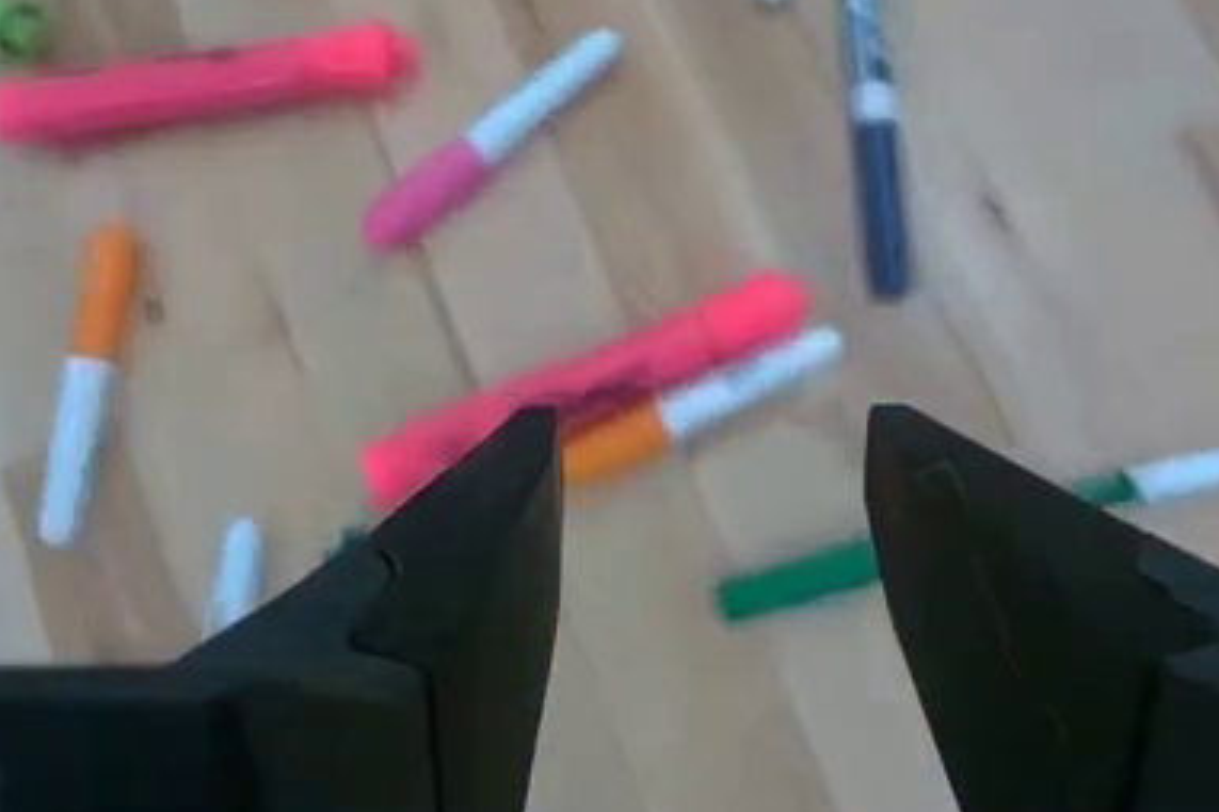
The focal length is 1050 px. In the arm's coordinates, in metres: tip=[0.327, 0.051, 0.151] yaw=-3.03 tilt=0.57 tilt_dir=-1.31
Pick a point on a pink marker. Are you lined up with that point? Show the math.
Pink marker: pixel (587, 385)
Going straight down, the gripper lands at: (713, 465)
Error right in the picture ≈ -0.032 m
Error up in the picture ≈ 0.020 m
Picture right, in the arm's axes = (cos(yaw), sin(yaw)) = (cos(-3.03), sin(-3.03)) = (-0.994, -0.111)
Picture up, in the arm's axes = (-sin(yaw), cos(yaw)) = (0.111, -0.994)
Move = error right × picture right + error up × picture up = -0.032 × (-0.994, -0.111) + 0.020 × (0.111, -0.994) = (0.034, -0.016) m
New position = tip + move = (0.327, 0.051) + (0.034, -0.016) = (0.361, 0.035) m
Distance to move = √(0.034² + (-0.016)²) = 0.038 m
Lined up (within 0.02 m)? 0.038 ≥ 0.02, so no
